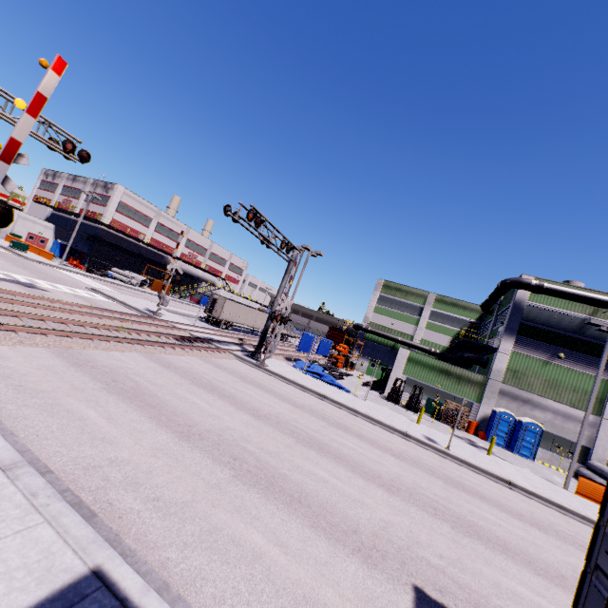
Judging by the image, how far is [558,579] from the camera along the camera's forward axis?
7.75 metres

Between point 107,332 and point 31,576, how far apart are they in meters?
13.9

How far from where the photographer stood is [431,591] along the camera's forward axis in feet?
18.5

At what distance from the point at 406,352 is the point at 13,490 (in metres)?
29.6

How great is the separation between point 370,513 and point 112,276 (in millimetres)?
54815

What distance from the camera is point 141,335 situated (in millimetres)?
16906

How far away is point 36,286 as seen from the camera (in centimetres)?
2064

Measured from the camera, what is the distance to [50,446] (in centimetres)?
571

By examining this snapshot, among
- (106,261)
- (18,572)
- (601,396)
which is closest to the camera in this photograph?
(18,572)

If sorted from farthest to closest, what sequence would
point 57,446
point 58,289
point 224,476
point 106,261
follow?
point 106,261 → point 58,289 → point 224,476 → point 57,446

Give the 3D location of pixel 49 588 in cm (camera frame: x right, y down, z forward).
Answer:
(-267, 299, 320)

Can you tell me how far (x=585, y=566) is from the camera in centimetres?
405

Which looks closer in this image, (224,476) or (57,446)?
(57,446)

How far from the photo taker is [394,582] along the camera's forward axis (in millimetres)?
5504

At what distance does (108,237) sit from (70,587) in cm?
5903

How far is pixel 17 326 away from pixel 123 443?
7.46 m

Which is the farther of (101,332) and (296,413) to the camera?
(101,332)

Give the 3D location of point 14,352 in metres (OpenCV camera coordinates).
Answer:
(-8.71, 1.47, 9.15)

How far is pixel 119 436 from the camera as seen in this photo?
6.86 metres

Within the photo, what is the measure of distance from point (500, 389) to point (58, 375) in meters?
30.9

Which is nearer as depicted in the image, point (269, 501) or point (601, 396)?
point (269, 501)

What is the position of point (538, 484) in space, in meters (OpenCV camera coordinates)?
(12.28, 9.49, 15.95)

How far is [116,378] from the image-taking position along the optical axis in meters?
10.1
